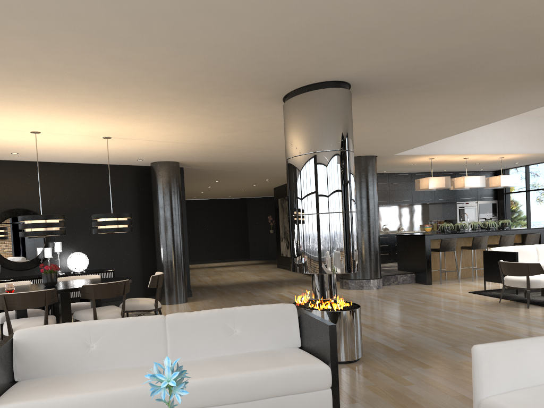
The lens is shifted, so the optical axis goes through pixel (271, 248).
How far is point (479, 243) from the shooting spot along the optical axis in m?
10.1

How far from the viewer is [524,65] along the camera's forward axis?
4.28 m

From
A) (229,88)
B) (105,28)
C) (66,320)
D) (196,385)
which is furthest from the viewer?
(66,320)

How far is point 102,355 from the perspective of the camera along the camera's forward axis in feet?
10.2

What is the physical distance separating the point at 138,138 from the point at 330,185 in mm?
3398

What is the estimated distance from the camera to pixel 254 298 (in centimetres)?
929

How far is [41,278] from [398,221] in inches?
388

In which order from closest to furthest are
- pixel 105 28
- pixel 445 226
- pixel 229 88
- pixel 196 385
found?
pixel 196 385, pixel 105 28, pixel 229 88, pixel 445 226

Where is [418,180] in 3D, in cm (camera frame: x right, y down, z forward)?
(329, -154, 1055)

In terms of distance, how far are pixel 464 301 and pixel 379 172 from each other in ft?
19.3

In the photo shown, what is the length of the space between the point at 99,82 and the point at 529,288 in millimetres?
6321

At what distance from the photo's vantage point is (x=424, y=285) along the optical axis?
9853 mm

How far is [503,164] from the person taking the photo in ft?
41.1

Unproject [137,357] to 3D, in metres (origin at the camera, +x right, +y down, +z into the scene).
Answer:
(-0.91, 0.73, 3.16)

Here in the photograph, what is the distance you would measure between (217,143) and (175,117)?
1.83m

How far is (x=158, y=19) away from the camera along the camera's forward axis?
299 centimetres

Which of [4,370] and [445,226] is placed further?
[445,226]

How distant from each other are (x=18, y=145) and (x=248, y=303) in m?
4.52

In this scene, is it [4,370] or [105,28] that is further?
[105,28]

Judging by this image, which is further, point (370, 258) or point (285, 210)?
point (285, 210)

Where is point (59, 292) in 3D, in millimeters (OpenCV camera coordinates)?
(-2523, 516, 5562)

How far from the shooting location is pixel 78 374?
301cm

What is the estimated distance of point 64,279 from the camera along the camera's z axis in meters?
6.90
